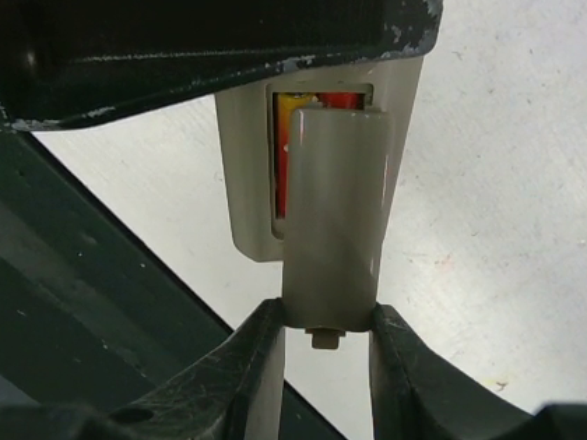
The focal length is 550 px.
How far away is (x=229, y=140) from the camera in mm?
137

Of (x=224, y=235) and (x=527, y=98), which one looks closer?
(x=527, y=98)

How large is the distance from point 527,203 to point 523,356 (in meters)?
0.105

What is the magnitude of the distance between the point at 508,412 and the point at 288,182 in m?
0.077

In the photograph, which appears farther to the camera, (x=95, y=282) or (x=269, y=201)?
(x=95, y=282)

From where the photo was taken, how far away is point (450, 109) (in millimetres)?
268

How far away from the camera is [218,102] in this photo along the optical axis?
0.430 ft

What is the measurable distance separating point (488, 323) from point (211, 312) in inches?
6.51

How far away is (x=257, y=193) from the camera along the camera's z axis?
0.148 metres

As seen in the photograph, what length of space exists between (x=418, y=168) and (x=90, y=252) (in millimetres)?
186

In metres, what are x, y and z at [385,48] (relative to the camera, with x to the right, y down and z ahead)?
(0.018, -0.033, 0.105)

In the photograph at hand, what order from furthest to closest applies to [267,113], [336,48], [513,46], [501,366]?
[501,366] > [513,46] > [267,113] > [336,48]

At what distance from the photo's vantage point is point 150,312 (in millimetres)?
329

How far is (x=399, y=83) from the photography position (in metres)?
0.123

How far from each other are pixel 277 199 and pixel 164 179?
0.513ft

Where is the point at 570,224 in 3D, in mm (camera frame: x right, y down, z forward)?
(152, 2, 290)

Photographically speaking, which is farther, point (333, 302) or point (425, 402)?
point (333, 302)

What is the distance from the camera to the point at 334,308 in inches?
5.31

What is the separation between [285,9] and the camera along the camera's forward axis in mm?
97

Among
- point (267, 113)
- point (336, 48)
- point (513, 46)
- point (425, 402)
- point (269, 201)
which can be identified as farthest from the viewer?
point (513, 46)

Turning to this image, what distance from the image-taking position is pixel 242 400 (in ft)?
0.256

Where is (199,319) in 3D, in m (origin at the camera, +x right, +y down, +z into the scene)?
(-0.055, 0.059, 0.330)

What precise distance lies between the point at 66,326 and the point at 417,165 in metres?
0.225
